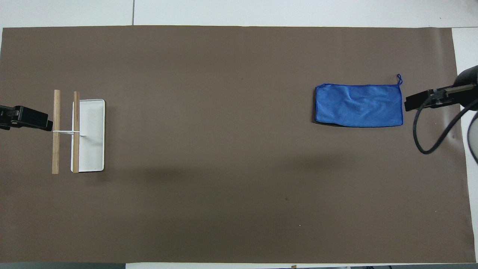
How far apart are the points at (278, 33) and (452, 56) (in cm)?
60.5
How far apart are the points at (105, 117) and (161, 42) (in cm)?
32.1
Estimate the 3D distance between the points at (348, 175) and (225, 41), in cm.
61.5
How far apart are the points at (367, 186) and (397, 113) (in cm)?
26.1
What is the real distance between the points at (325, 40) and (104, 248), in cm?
100.4
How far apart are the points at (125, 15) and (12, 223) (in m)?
0.781
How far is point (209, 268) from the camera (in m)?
0.812
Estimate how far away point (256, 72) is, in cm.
87.9
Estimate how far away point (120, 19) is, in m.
0.906
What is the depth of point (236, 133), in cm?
85.5
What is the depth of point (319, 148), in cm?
85.0
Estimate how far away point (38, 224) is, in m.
0.819
